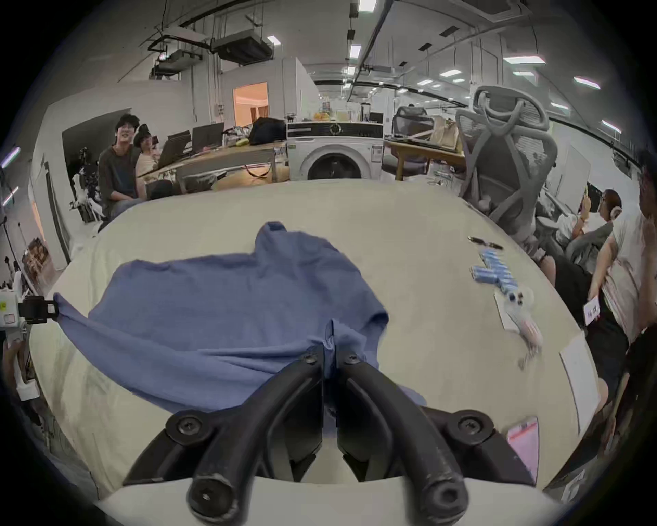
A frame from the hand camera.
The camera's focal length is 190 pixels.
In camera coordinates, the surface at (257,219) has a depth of 537 millimeters.
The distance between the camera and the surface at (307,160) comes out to 1089 millimeters.
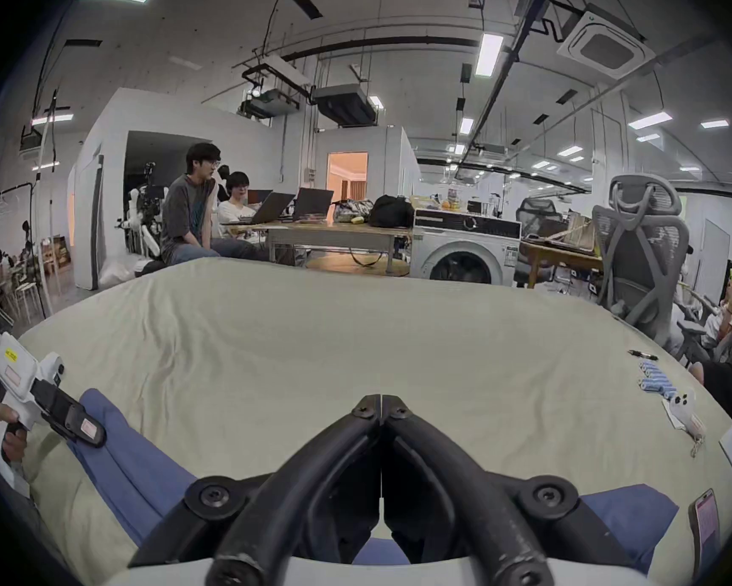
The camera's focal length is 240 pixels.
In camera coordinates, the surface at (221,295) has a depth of 641 millimeters.
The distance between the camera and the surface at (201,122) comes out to 3184 millimeters.
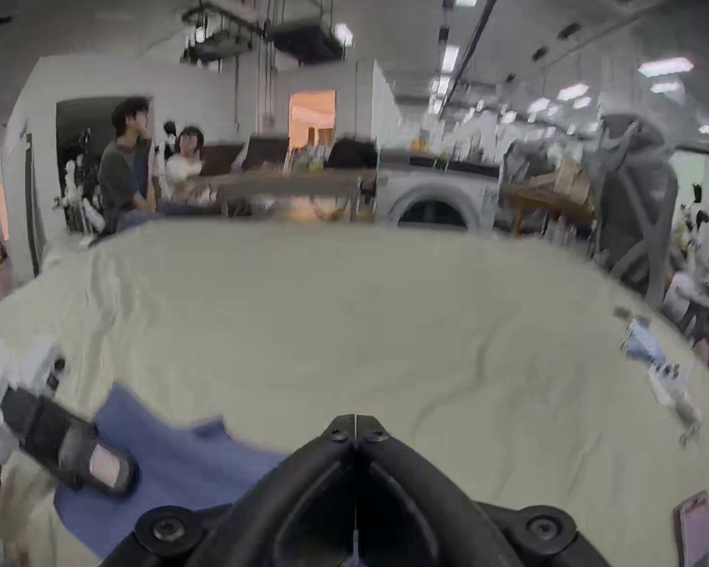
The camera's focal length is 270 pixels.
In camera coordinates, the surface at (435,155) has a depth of 1115 millimeters.
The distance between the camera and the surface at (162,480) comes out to 151 millimeters.
